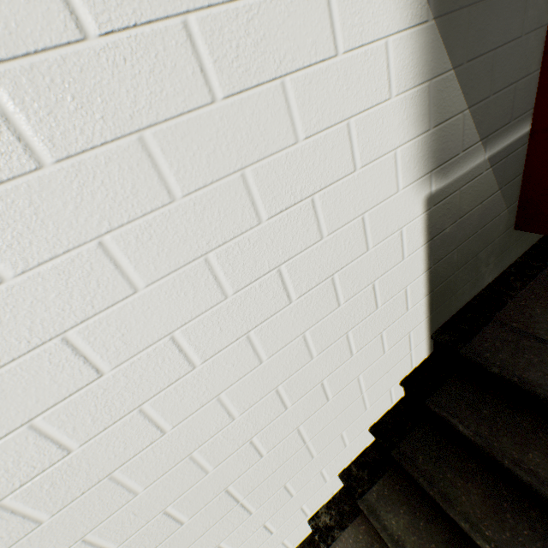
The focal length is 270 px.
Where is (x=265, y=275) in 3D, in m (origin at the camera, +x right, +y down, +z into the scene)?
(-0.03, 0.00, 0.92)

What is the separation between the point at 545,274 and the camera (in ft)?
5.81

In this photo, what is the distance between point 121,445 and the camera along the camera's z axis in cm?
87

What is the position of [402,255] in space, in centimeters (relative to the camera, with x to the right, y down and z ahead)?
(60, -9, 127)

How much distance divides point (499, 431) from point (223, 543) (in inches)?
57.4

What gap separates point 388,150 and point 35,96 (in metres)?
1.00

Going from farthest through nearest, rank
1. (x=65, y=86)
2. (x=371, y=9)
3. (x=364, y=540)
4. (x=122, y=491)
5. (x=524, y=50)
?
(x=364, y=540) > (x=524, y=50) > (x=122, y=491) > (x=371, y=9) > (x=65, y=86)

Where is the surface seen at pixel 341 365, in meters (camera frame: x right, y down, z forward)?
(0.32, 0.44, 1.32)

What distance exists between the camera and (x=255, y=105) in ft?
2.36

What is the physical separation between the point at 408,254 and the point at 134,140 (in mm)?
1181

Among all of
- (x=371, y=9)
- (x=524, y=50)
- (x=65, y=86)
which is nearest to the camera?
(x=65, y=86)

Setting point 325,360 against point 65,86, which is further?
point 325,360

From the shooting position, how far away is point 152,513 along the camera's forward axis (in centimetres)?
104

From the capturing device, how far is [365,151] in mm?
953

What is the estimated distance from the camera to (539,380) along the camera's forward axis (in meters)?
1.30

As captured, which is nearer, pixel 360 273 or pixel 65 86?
pixel 65 86

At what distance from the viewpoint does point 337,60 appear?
79 cm

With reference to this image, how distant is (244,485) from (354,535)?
88 cm

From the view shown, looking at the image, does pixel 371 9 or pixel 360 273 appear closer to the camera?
pixel 371 9

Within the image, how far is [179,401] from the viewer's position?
0.92 m

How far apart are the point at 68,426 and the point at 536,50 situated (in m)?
2.32

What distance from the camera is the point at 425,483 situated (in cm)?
141

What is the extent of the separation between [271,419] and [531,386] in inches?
48.8
